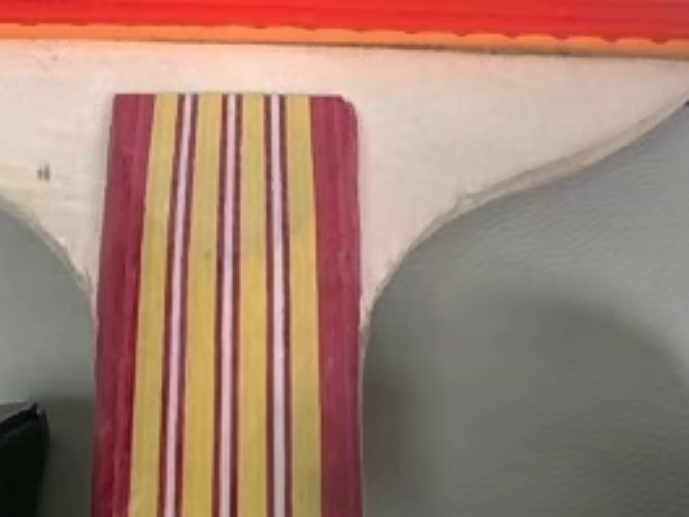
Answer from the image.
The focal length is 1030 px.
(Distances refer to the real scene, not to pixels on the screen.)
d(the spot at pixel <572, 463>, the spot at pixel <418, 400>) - 1.7 cm
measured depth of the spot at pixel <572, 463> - 10.6 cm
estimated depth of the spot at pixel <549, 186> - 12.1 cm
